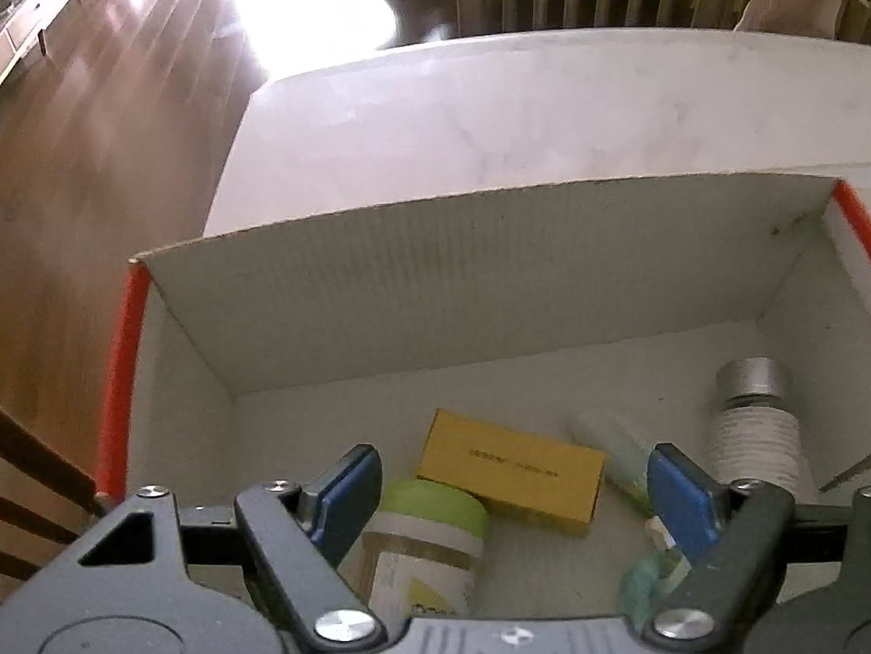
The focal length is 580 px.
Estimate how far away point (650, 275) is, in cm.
23.9
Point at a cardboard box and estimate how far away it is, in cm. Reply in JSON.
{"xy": [528, 476], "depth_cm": 21.2}
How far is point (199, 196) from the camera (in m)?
1.365
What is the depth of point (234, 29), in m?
1.813
